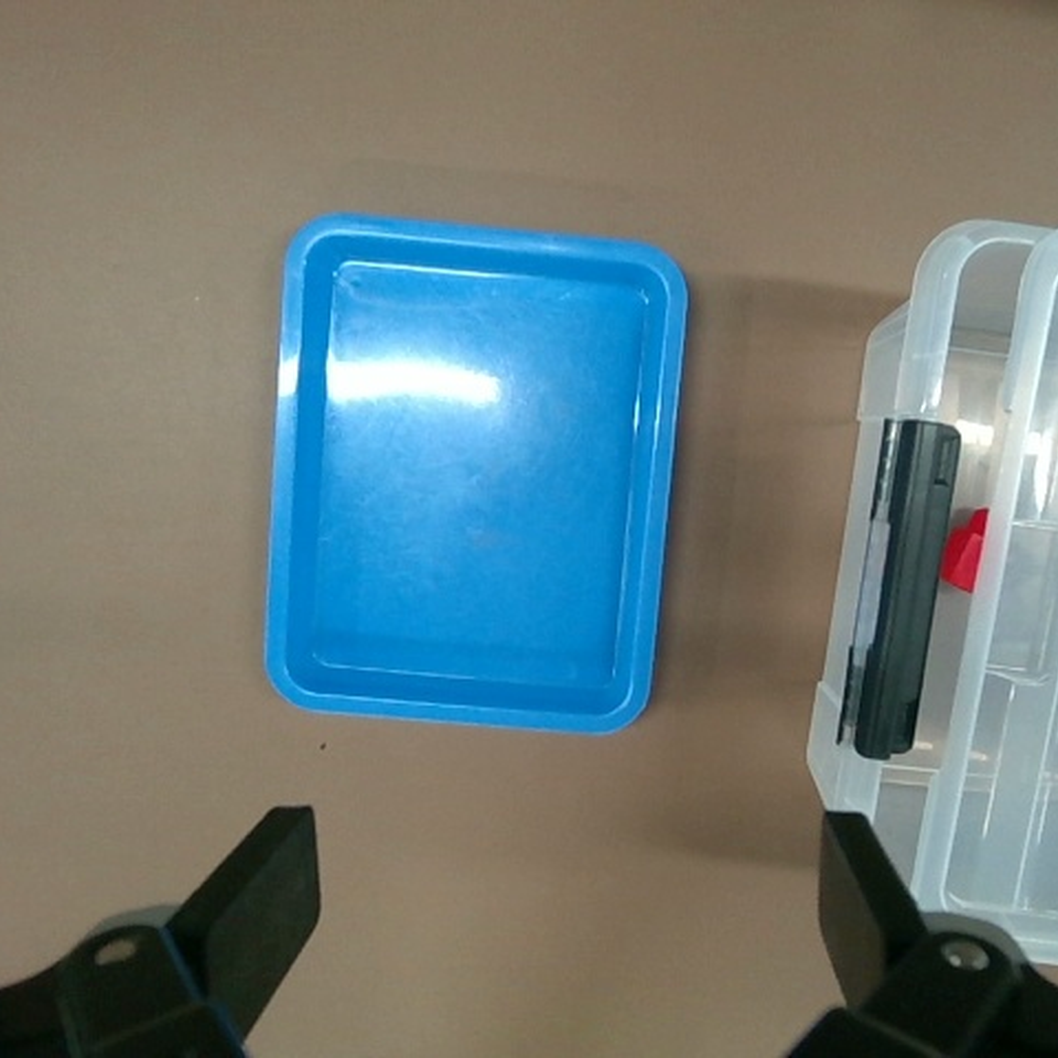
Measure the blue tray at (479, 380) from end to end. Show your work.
Physical size ≈ 32.8 cm
Opposite edges: (448, 719), (490, 229)
Size in the image = sqrt((490 - 448)^2 + (719 - 229)^2) = 492 px
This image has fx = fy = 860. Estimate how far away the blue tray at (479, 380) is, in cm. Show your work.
Distance from the camera = focal length * physical size / size in the image = 860 * 32.8 / 492 = 57.3 cm
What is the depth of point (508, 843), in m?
0.626
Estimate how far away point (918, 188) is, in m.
0.586
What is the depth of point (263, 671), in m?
0.607
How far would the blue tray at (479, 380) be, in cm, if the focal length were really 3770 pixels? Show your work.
Distance from the camera = focal length * physical size / size in the image = 3770 * 32.8 / 492 = 251.3 cm
